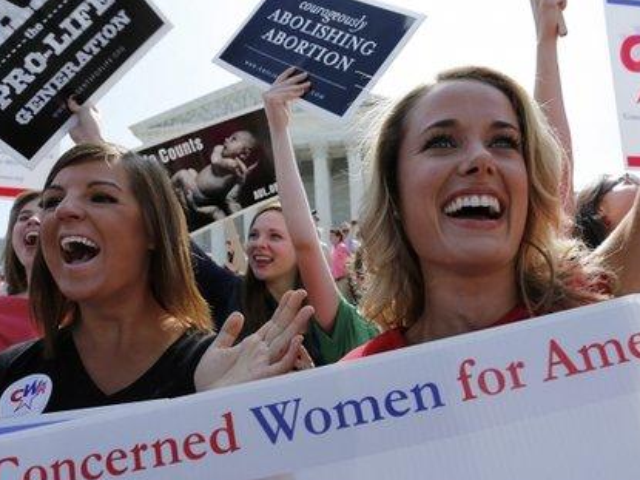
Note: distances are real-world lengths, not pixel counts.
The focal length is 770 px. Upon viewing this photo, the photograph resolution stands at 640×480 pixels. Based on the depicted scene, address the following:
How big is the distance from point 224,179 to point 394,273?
2599 millimetres

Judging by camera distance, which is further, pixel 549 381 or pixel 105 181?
pixel 105 181

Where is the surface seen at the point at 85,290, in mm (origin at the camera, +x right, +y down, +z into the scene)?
(-718, 156, 2400)

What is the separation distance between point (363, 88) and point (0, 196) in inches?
154

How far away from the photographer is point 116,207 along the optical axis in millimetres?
2471

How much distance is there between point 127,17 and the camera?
4022 mm

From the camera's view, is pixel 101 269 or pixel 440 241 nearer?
pixel 440 241

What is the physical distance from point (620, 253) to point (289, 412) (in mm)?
752

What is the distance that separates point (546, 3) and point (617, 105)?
3260mm

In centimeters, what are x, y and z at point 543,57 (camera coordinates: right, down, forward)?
(72, -59, 247)

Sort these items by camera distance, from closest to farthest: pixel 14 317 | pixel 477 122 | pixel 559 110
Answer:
1. pixel 477 122
2. pixel 559 110
3. pixel 14 317

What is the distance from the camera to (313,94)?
409 cm

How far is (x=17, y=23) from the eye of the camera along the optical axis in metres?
3.81

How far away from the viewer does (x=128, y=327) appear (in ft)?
7.98

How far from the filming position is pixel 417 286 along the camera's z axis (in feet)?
6.33

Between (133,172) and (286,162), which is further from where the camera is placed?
(286,162)

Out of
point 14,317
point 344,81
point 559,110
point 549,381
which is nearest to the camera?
point 549,381

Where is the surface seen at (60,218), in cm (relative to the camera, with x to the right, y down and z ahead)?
(-81, -7, 245)

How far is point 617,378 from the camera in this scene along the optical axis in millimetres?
1025

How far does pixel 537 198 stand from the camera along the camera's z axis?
1.80 m

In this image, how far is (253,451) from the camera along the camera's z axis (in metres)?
1.06

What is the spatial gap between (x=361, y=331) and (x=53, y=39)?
7.06 feet

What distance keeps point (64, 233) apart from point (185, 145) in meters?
2.09
